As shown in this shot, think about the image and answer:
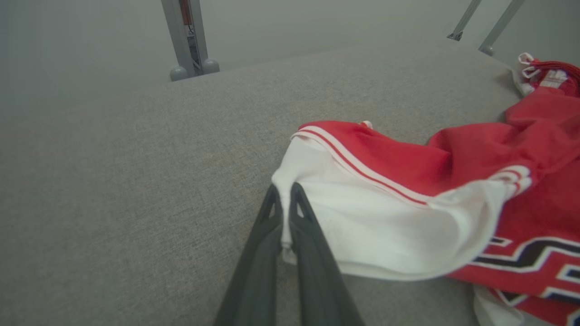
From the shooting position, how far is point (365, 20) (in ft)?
2.12

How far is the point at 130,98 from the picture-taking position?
0.24m

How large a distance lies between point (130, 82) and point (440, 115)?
0.58 metres

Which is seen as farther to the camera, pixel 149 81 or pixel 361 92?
pixel 149 81

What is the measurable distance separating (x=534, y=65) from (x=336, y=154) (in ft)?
1.18

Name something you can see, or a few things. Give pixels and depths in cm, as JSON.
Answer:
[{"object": "sleeve cloth", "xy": [362, 217], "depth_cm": 13.4}]

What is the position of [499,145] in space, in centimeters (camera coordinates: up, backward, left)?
(1.8, -14.1, -13.8)

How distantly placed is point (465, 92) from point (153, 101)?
1.281 ft

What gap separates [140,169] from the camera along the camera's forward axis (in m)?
0.17

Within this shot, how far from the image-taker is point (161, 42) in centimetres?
45.0

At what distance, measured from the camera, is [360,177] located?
0.528 feet

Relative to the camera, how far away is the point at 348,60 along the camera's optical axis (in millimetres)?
331

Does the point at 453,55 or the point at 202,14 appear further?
the point at 202,14

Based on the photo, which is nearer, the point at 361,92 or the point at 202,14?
the point at 361,92

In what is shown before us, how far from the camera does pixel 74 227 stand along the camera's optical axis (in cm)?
14.1

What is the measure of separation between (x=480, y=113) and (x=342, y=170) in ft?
0.75

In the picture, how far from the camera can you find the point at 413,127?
23.0 cm

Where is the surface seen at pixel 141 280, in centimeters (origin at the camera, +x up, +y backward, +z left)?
(-6.2, -12.5, 8.5)
